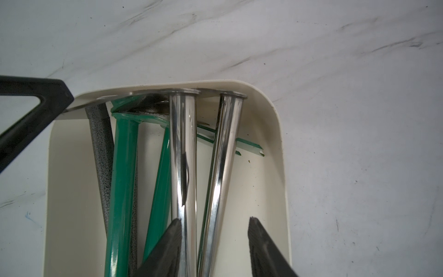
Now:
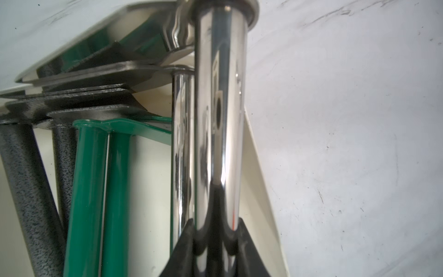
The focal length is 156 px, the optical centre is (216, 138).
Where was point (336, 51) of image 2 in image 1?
[392, 86]
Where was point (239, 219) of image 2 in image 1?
moved
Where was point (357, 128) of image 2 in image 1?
[394, 171]
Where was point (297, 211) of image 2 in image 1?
[311, 231]
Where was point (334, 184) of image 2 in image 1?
[354, 217]
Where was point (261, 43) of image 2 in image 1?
[310, 67]
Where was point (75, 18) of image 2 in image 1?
[149, 21]
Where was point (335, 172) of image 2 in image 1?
[358, 206]
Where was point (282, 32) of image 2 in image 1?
[336, 58]
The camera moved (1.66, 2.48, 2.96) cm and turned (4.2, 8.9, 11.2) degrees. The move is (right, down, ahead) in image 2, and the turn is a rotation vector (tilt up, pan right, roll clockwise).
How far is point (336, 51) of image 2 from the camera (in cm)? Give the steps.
Match in image 1: (392, 86)
Lens distortion: small, but non-square pixels can throw off triangulation
Depth ≈ 22.5 cm
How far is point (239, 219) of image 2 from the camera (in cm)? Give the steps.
Match in image 1: it moved, so can't triangulate
Depth ≈ 7.3 cm
